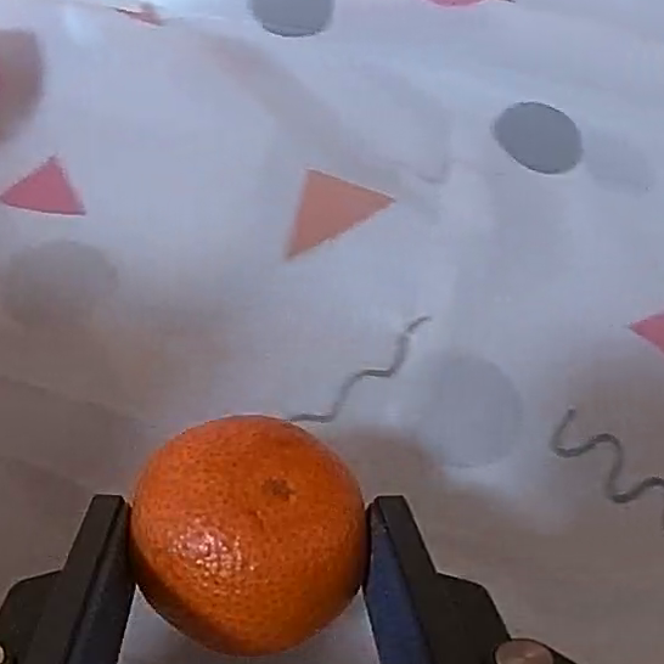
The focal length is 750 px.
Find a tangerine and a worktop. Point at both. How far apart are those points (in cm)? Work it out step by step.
Tangerine: at (248, 534), depth ≈ 10.3 cm
Worktop: at (568, 197), depth ≈ 21.3 cm
Difference across the image ≈ 11.9 cm
Depth difference = 21.3 − 10.3 = 11.0 cm
Total distance = √(difference across the image² + depth difference²) = √(11.9² + 11.0²) = 16.2 cm
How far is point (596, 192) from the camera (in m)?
0.21
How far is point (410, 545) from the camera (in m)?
0.10
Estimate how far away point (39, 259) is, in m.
0.19
